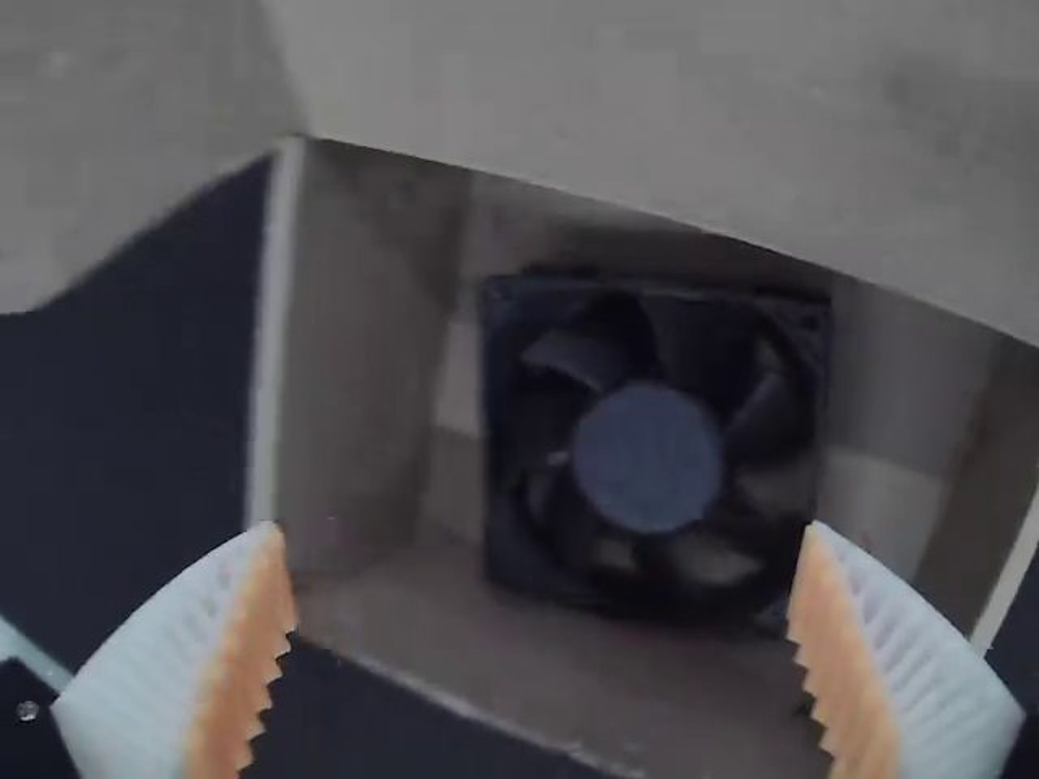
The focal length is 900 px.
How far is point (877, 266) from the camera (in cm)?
14.7
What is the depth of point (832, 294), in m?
0.241
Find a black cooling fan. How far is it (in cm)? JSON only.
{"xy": [655, 448], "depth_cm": 23.9}
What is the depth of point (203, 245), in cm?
32.3
